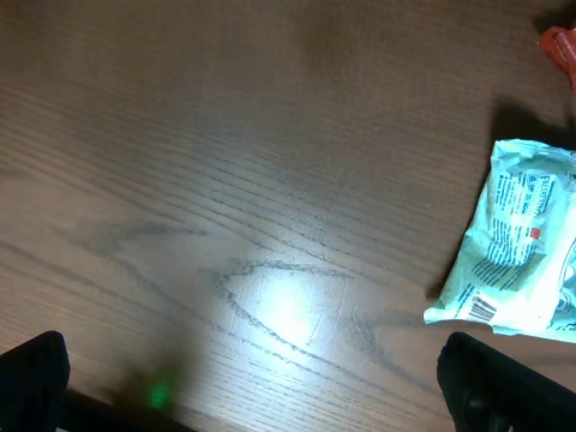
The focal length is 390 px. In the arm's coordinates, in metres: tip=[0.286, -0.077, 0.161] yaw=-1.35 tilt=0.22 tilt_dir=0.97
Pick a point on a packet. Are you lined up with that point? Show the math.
Packet: pixel (552, 192)
Going straight down, the gripper lands at: (288, 192)
Error right in the image ≈ 0.134 m
Error up in the image ≈ 0.018 m
Image right, in the arm's axes = (cos(yaw), sin(yaw)) = (cos(-1.35), sin(-1.35)) = (0.219, -0.976)
Image up, in the arm's axes = (-sin(yaw), cos(yaw)) = (0.976, 0.219)
Move = error right · image right + error up · image up = 0.134 · (0.219, -0.976) + 0.018 · (0.976, 0.219) = (0.047, -0.127) m
New position = tip + move = (0.286, -0.077) + (0.047, -0.127) = (0.333, -0.204) m
Length of the move = √(0.047² + (-0.127)²) = 0.135 m
Lined up (within 0.02 m)? 0.135 ≥ 0.02, so no
